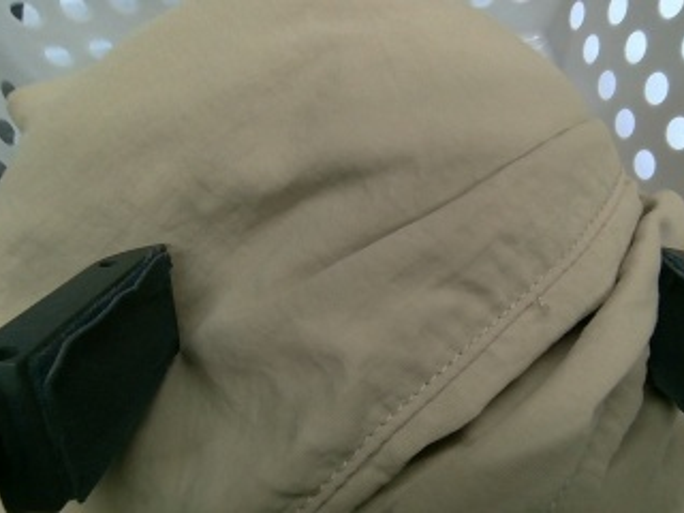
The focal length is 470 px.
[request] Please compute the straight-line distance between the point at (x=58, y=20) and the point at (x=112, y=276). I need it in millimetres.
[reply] 116 mm.
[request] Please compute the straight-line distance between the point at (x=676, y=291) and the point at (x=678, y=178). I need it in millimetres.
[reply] 61 mm.
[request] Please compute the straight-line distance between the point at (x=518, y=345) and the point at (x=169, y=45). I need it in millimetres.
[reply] 92 mm.
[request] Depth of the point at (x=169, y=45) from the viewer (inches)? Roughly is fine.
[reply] 4 in.
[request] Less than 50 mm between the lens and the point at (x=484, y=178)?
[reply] No.
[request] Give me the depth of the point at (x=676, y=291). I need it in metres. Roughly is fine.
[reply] 0.08 m.
